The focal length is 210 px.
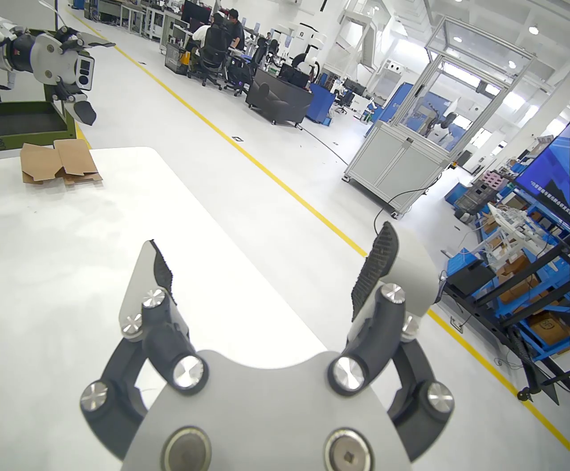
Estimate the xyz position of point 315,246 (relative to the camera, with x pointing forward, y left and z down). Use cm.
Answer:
(168.9, -31.3, 15.4)

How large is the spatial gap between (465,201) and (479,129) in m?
2.868

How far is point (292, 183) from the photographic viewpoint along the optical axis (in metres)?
2.337

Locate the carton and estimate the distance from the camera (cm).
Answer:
(60, 165), 48.7 cm

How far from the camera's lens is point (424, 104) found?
2440mm

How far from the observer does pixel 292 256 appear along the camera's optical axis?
1507mm

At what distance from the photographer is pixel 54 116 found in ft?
2.818

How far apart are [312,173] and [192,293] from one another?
2.548 metres

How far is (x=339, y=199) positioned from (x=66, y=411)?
2.512 m

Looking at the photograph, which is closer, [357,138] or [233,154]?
[233,154]

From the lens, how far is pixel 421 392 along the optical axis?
62 mm

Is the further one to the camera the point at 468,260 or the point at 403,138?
the point at 403,138

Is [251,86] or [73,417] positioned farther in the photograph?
[251,86]

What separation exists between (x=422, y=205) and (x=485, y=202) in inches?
62.27

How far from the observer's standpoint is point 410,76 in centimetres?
482.9

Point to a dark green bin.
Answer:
[32, 122]

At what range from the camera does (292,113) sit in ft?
12.404

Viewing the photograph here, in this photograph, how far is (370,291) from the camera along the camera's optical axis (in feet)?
0.278

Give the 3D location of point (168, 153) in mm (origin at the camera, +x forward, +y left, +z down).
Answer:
(1854, 942, -645)
